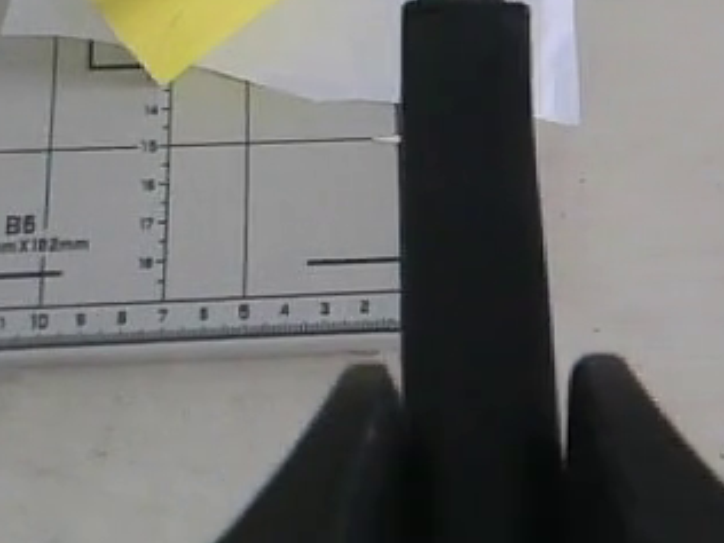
How much farther into the scene does pixel x=642, y=37 lie than pixel x=425, y=507?
[A] 6.4cm
[B] 14.5cm
[C] 9.7cm
[D] 21.8cm

[D] 21.8cm

What distance is pixel x=606, y=537 from the camera at?
[A] 20.9cm
[B] 6.0cm
[C] 9.1cm
[D] 13.8cm

[C] 9.1cm

How far does pixel x=37, y=234 lie from the point of view of this shot?
[A] 51.0cm
[B] 17.4cm
[C] 29.8cm

[C] 29.8cm

